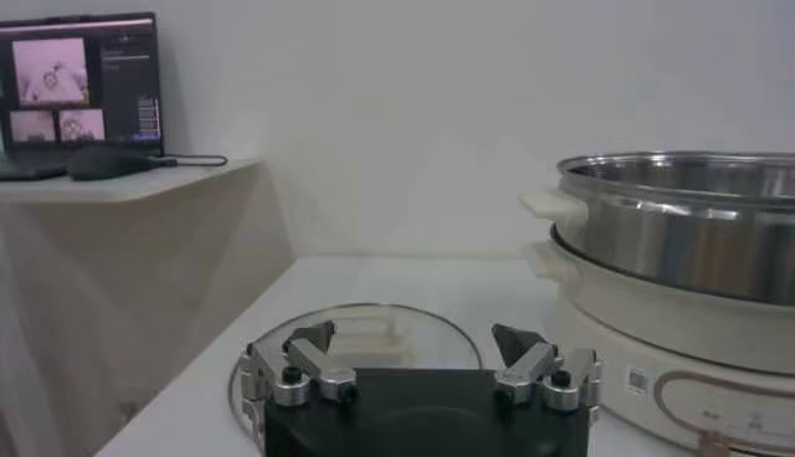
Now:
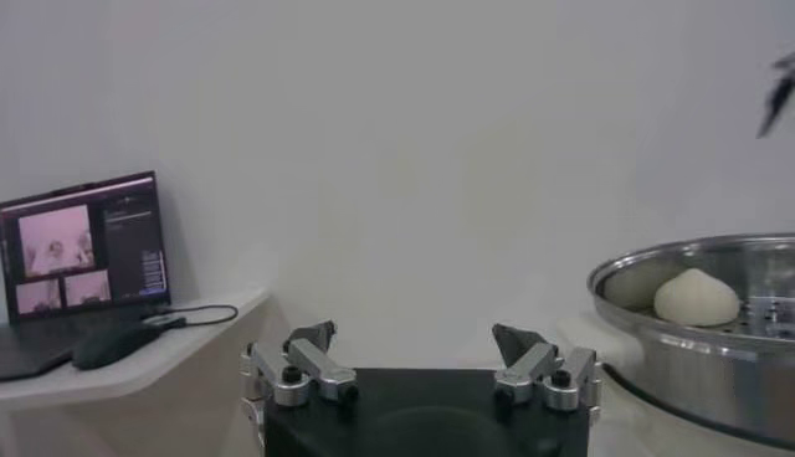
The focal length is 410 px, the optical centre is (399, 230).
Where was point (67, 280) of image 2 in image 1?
[62, 113]
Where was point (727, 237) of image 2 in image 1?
[698, 152]
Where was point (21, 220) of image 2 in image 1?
[15, 44]
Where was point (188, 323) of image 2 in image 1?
[179, 163]
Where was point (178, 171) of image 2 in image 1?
[180, 19]
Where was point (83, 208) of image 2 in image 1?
[80, 41]
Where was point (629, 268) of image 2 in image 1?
[600, 167]
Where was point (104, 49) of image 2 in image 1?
out of view
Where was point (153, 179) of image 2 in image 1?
[153, 22]
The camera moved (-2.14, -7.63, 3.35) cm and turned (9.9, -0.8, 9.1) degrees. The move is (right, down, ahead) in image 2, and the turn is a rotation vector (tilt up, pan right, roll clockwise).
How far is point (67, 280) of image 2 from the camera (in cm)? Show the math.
Same point in image 1: (62, 113)
Lens distortion: small
Corrected for the turn = (62, 113) rotated by (-9.9, 0.8, -9.1) degrees = (71, 239)
Disparity in y = 239 - 280 = -41 px
Pixels from centre = 239 - 230 = 9 px
Depth = (focal length * move down - pixels from centre * move ahead) / disparity = (410 * (-7.63) - 9 * 3.35) / (-41) = (-3128.3 - 30.15) / (-41) = -3158.45 / (-41) = 77.0 cm
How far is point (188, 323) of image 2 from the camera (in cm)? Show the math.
Same point in image 1: (179, 163)
Lens distortion: small
Corrected for the turn = (179, 163) rotated by (-9.9, 0.8, -9.1) degrees = (185, 269)
Disparity in y = 269 - 323 = -54 px
Pixels from centre = 269 - 230 = 39 px
Depth = (focal length * move down - pixels from centre * move ahead) / disparity = (410 * (-7.63) - 39 * 3.35) / (-54) = (-3128.3 - 130.65) / (-54) = -3258.95 / (-54) = 60.4 cm
